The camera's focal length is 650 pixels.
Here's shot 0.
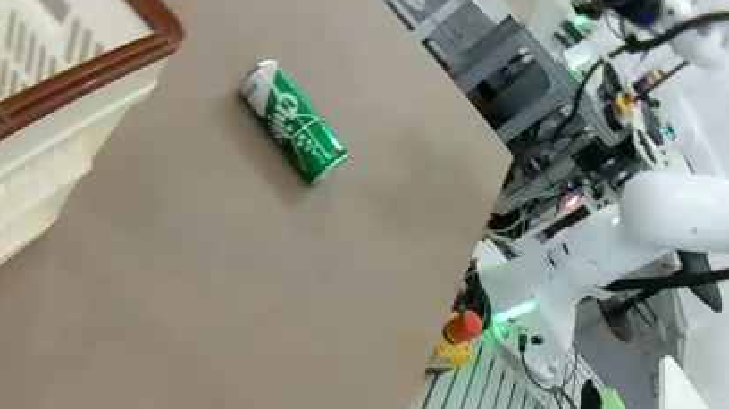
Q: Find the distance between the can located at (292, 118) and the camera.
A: 649 millimetres
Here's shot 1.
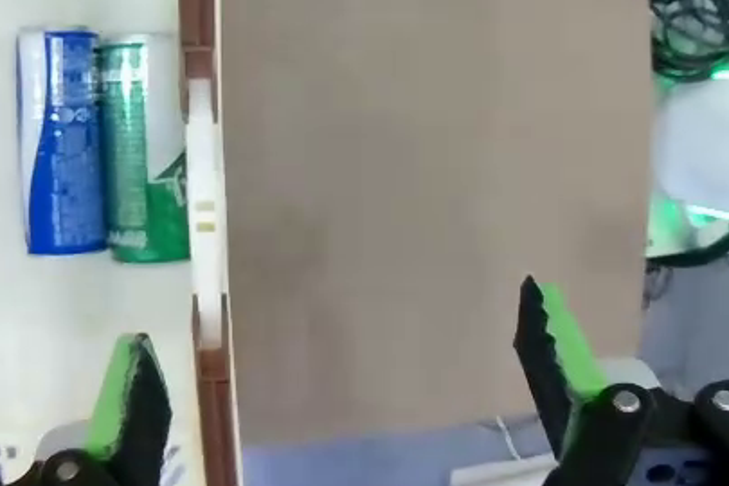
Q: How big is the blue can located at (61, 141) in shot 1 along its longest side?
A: 126 millimetres
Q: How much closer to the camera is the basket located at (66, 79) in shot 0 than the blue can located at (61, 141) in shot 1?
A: 95 millimetres
